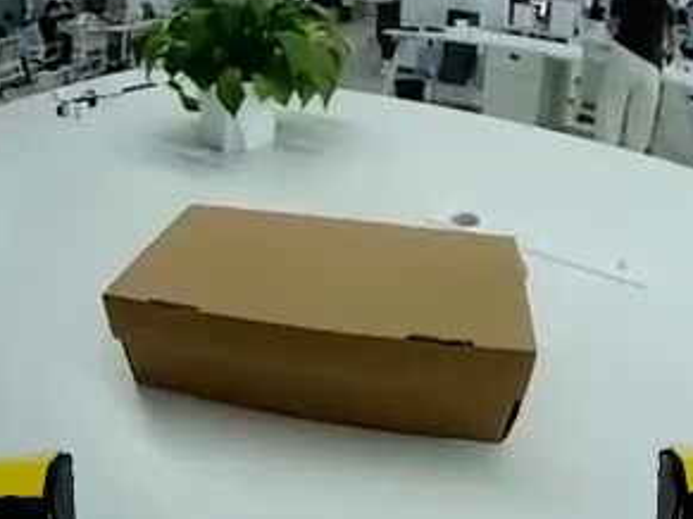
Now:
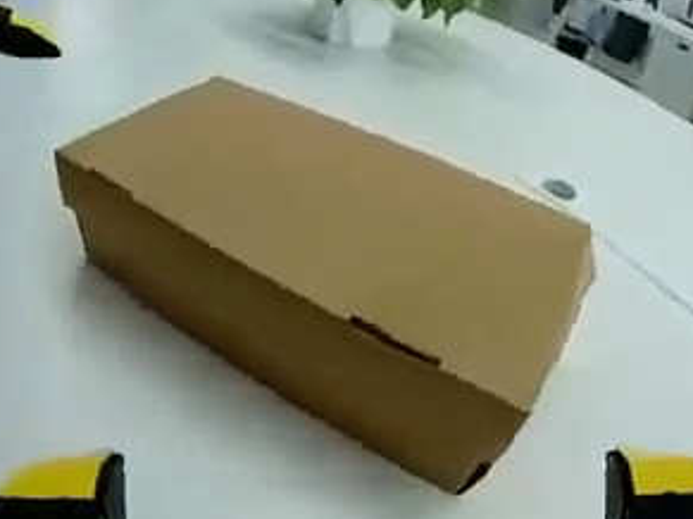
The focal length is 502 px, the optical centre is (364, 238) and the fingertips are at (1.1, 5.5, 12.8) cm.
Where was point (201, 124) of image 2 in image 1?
[207, 244]
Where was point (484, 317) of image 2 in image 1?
[481, 312]
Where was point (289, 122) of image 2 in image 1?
[265, 224]
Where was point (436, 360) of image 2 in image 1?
[469, 342]
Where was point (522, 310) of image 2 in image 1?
[501, 301]
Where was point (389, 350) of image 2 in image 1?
[435, 348]
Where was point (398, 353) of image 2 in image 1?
[442, 347]
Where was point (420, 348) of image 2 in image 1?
[456, 339]
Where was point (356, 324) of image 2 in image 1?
[411, 340]
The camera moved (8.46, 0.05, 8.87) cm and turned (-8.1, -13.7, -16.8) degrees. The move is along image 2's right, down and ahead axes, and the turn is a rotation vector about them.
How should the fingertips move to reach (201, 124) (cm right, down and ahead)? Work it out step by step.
In image 1: (207, 244)
Lens distortion: small
Without the rotation = (207, 244) rotated by (8.1, 13.7, 16.8) degrees = (344, 147)
Parallax in x = 344 - 201 = 143 px
Pixels from centre = 344 - 364 = -20 px
Depth = (focal length × move right - pixels from centre × move ahead) / parallax = (502 × 8.46 - (-20) × 8.87) / 143 = (4246.92 - (-177.4)) / 143 = 4424.32 / 143 = 30.9 cm
Right of the camera ≈ -10.7 cm
Down from the camera ≈ -7.4 cm
Offset = (right, down, depth) - fingertips = (-10.7, -7.4, 30.9) - (1.1, 5.5, 12.8) = (-11.8, -12.9, 18.1) cm
Is that point where the fingertips would close? no
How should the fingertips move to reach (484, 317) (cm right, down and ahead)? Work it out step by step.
In image 1: (481, 312)
Lens distortion: small
Without the rotation = (481, 312) rotated by (8.1, 13.7, 16.8) degrees = (594, 295)
Parallax in x = 594 - 484 = 110 px
Pixels from centre = 594 - 364 = 230 px
Depth = (focal length × move right - pixels from centre × move ahead) / parallax = (502 × 8.46 - 230 × 8.87) / 110 = (4246.92 - 2040.1) / 110 = 2206.82 / 110 = 20.1 cm
Right of the camera ≈ 4.9 cm
Down from the camera ≈ 3.3 cm
Offset = (right, down, depth) - fingertips = (4.9, 3.3, 20.1) - (1.1, 5.5, 12.8) = (3.8, -2.2, 7.3) cm
Is that point where the fingertips would close? no
